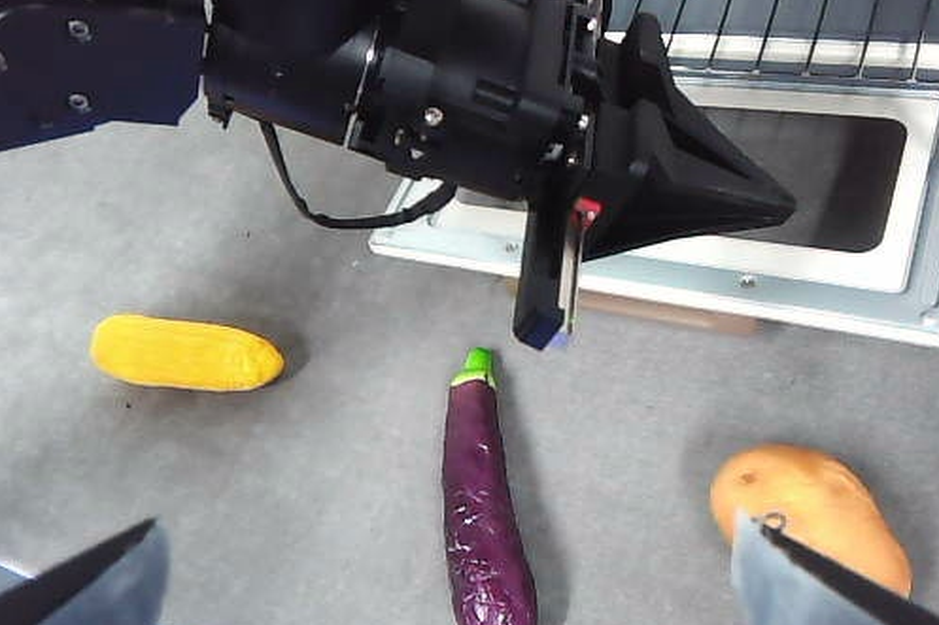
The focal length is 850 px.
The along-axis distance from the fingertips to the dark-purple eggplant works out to 24.6 centimetres.
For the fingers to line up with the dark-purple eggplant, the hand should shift 1.2 centimetres right.
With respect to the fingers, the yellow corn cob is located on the left.
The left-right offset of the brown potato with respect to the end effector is 14.3 centimetres right.
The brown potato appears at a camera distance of 35.4 centimetres.
